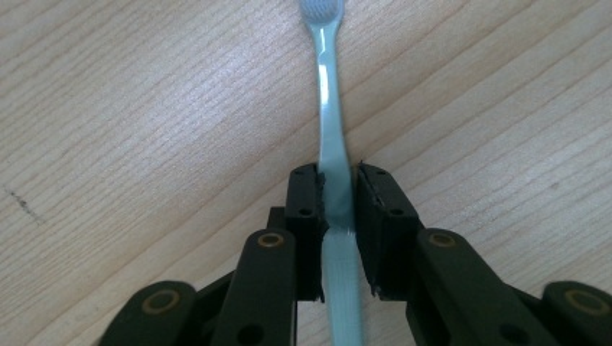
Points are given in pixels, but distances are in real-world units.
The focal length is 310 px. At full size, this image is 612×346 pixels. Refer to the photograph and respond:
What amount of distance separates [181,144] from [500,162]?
108 millimetres

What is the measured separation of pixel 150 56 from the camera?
10.0 centimetres

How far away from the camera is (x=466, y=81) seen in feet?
0.320

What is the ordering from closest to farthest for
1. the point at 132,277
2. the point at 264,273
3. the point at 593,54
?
1. the point at 264,273
2. the point at 593,54
3. the point at 132,277

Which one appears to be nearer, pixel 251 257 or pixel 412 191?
pixel 251 257

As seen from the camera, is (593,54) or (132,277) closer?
(593,54)

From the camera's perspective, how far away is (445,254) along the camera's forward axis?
0.065m

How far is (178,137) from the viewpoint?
0.351 feet

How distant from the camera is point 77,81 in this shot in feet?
0.338

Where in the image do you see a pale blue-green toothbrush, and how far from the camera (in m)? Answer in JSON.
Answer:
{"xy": [331, 108], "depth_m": 0.099}

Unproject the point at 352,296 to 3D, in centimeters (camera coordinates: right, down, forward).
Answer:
(1.5, 3.9, 10.0)

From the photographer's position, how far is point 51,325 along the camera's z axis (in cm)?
13.3

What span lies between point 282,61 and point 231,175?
0.138 ft

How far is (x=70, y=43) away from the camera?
0.328ft

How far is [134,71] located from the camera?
10.1 cm

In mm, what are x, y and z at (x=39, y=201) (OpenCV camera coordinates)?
(-100, 10, 116)

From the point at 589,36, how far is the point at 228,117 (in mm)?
113

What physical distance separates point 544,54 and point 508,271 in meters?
0.075
